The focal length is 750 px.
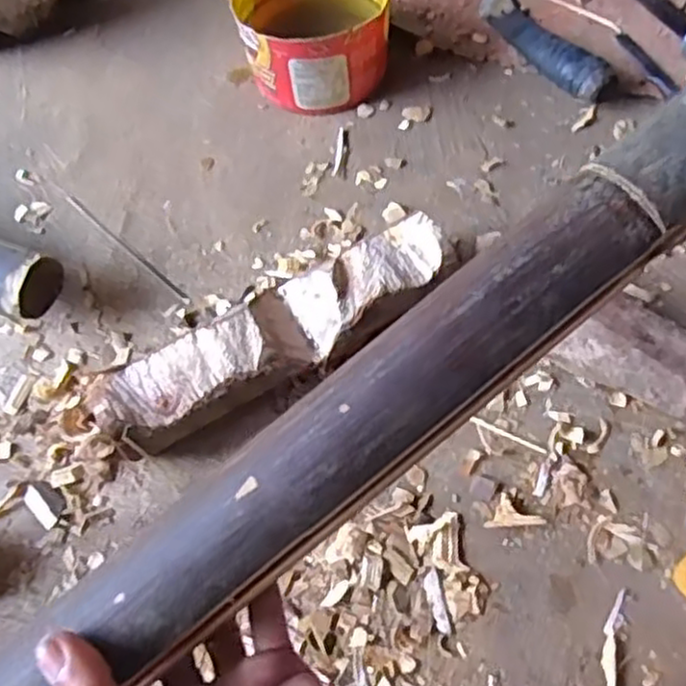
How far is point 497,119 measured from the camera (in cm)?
72.6

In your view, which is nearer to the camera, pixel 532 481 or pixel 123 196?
pixel 532 481

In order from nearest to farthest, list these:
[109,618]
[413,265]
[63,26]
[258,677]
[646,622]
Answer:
[109,618] < [258,677] < [646,622] < [413,265] < [63,26]

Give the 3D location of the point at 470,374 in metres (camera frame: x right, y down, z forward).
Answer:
(0.053, 0.013, 0.312)

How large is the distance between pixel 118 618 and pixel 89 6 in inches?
29.15

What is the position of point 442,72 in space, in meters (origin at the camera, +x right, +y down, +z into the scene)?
(0.105, -0.286, 0.767)

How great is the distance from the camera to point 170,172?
740mm

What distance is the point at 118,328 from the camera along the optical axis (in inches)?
26.53

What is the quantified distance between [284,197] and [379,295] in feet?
0.590

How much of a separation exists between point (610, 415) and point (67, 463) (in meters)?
0.435

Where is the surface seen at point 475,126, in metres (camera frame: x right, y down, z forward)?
(0.133, -0.216, 0.727)

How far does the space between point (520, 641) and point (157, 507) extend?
11.35 inches

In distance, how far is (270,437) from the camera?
319 mm

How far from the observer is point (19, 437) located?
24.95 inches

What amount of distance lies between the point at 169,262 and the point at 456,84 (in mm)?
342

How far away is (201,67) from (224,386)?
1.331 feet

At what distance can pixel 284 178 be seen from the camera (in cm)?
73.1

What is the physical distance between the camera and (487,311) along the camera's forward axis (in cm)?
31.0

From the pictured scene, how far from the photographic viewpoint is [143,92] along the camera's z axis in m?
0.784

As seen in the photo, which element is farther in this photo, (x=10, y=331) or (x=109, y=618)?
(x=10, y=331)

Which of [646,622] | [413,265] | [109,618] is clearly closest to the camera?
[109,618]

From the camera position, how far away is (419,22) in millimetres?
785

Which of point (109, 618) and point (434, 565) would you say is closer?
point (109, 618)
